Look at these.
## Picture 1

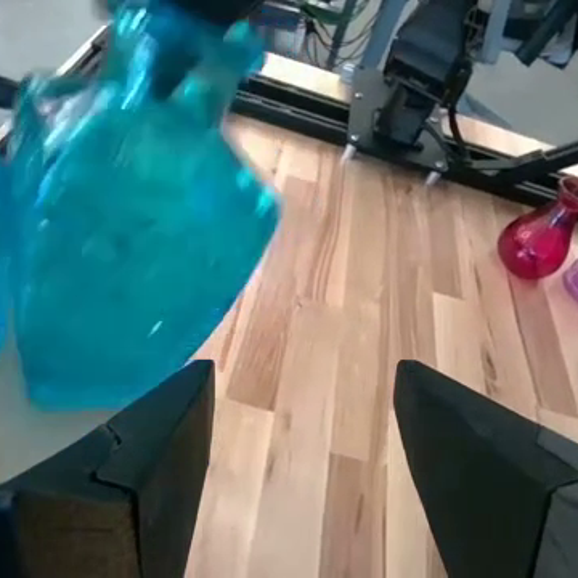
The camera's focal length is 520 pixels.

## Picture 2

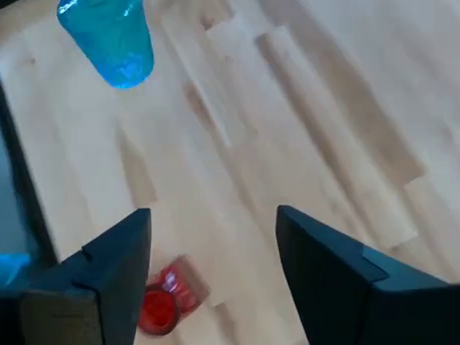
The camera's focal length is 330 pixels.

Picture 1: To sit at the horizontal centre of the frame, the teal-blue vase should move right.
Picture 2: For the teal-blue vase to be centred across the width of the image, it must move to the right.
